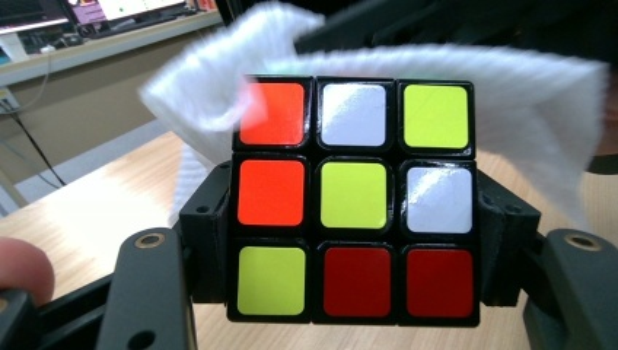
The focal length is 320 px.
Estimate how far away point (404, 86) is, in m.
0.08
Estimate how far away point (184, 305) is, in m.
0.05
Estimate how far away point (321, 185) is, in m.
0.08
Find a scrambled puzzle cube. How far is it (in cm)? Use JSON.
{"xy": [353, 199], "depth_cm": 7.8}
